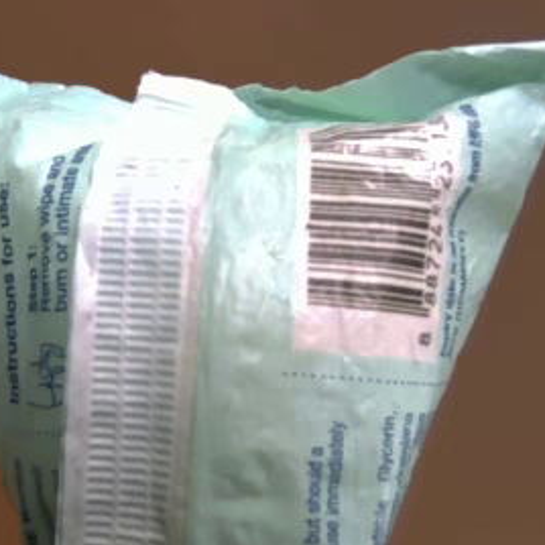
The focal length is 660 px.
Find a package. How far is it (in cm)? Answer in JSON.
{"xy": [218, 249], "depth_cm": 6.3}
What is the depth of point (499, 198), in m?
0.069
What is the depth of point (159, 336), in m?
0.063
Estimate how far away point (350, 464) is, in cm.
6.2
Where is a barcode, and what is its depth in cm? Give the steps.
Position in the image: (381, 165)
Edges: (310, 215), (444, 218)
Size in pixels = sqrt((444 - 310)**2 + (218 - 215)**2) = 134 px
Physical size ~ 1.4 cm
Distance from the camera = focal length * physical size / size in pixels = 660 * 1.4 / 134 = 6.9 cm
